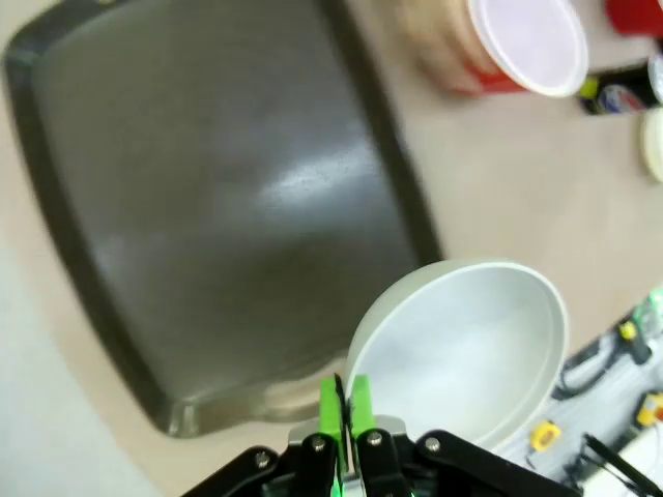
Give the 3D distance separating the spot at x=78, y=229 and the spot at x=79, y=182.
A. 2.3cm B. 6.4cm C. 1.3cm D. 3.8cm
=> D.
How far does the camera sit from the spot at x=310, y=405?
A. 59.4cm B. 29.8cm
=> B.
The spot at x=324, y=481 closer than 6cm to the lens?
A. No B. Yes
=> A.
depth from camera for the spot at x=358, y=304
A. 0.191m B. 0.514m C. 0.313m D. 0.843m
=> C.
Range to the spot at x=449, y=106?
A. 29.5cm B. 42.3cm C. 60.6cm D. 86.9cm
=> A.
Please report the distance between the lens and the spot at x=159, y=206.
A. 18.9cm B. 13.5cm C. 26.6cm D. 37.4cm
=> C.
